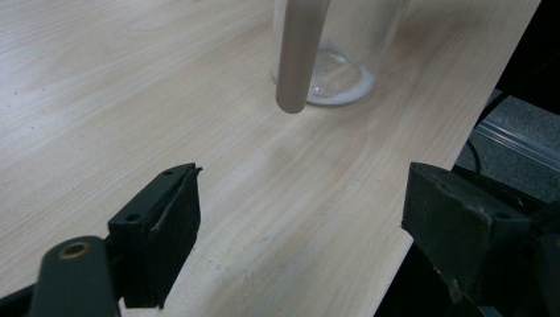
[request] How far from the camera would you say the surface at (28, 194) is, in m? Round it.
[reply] about 0.14 m
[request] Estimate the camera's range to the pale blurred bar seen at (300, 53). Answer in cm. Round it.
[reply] about 13 cm
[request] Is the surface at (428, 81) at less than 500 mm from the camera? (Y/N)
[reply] Y
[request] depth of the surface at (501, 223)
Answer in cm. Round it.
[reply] about 6 cm
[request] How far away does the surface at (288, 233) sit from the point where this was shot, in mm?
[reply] about 143 mm
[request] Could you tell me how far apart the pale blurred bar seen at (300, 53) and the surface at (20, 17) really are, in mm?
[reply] about 243 mm
